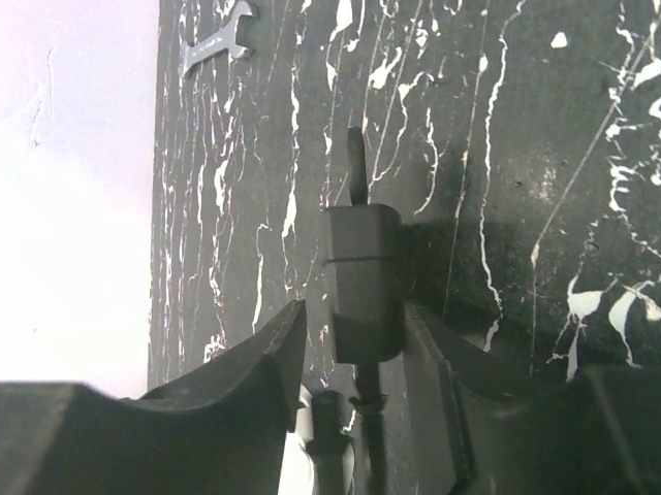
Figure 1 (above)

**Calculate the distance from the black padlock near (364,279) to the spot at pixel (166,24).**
Approx. 50.5 cm.

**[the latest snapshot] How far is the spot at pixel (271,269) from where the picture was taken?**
Approx. 28.4 cm.

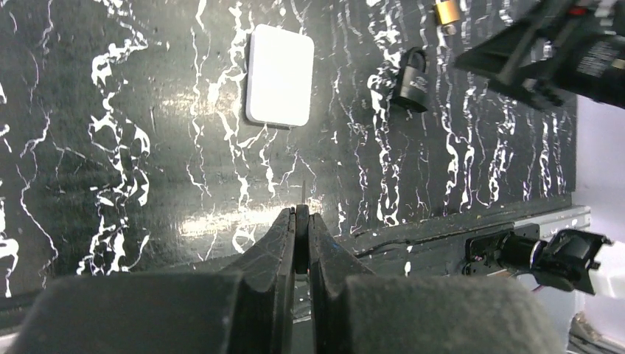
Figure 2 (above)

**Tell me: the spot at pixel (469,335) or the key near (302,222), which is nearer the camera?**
The spot at pixel (469,335).

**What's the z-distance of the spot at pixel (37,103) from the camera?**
Approx. 28.4 cm.

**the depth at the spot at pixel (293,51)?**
Approx. 36.2 cm.

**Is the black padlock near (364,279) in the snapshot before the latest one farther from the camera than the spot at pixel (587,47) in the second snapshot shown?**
No.

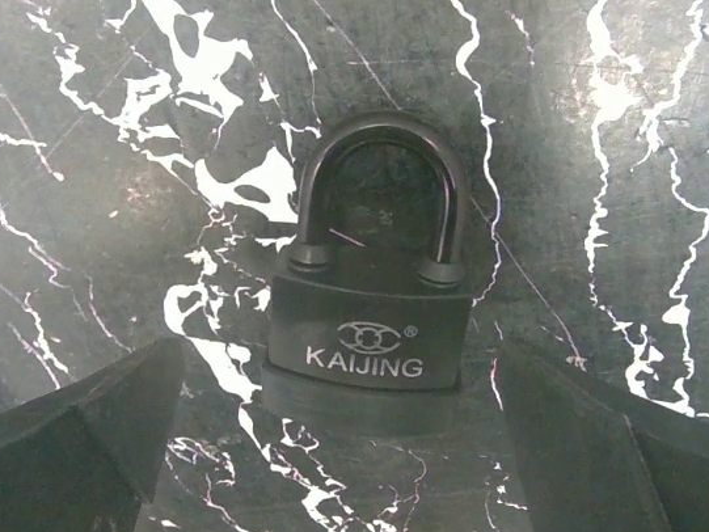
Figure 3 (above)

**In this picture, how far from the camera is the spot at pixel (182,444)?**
Approx. 21.8 cm.

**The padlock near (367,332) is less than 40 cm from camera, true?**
Yes.

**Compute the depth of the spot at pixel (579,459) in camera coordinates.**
Approx. 9.7 cm.

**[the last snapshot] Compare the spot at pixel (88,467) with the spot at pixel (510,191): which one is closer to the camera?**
The spot at pixel (88,467).

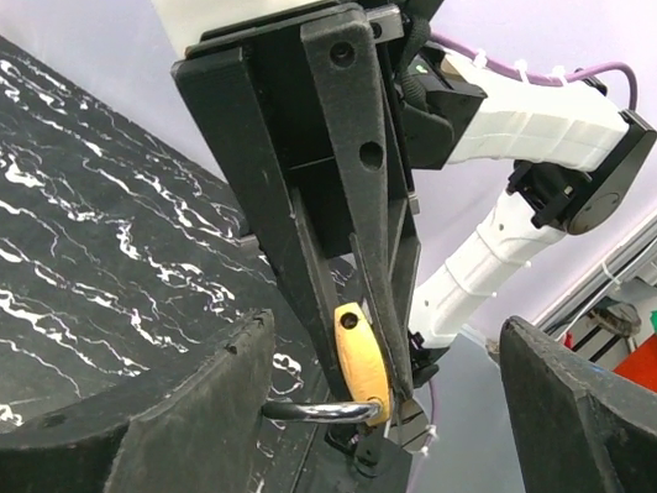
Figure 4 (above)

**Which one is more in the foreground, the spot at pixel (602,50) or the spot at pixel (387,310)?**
The spot at pixel (387,310).

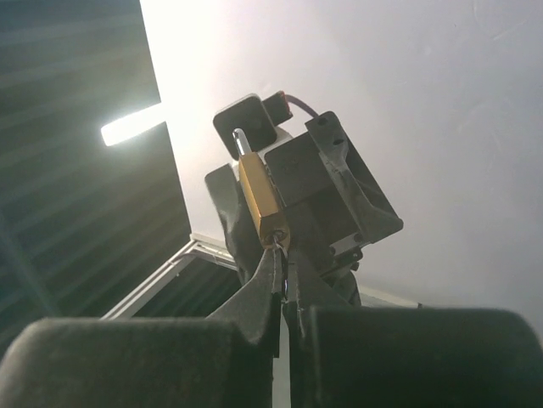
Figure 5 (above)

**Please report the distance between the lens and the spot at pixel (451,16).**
Approx. 46.4 cm.

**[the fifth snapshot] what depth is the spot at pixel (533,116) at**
Approx. 46.9 cm.

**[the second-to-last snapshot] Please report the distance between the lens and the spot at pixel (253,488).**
Approx. 53.1 cm.

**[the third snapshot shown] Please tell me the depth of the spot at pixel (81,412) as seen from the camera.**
Approx. 9.4 cm.

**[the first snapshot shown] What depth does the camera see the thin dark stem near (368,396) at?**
Approx. 14.2 cm.

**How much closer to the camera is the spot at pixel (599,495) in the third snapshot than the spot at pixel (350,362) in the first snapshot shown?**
5.0 cm.

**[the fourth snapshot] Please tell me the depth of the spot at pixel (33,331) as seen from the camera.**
Approx. 54.1 cm.

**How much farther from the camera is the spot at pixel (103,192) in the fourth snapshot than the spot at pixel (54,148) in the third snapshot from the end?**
57.3 cm.

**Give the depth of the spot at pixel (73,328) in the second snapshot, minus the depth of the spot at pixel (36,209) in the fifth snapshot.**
-203.8 cm.

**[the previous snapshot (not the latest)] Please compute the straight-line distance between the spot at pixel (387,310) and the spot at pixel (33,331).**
Approx. 47.7 cm.

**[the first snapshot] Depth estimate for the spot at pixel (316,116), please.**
Approx. 23.7 cm.

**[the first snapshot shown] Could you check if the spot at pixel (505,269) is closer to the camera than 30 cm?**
Yes.

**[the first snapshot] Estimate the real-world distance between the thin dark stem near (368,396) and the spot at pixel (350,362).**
Approx. 1.3 cm.

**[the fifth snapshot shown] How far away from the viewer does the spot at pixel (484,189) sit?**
Approx. 55.3 cm.

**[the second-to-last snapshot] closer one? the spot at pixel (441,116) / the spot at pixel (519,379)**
The spot at pixel (519,379).

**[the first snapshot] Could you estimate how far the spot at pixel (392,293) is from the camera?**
Approx. 13.9 cm.

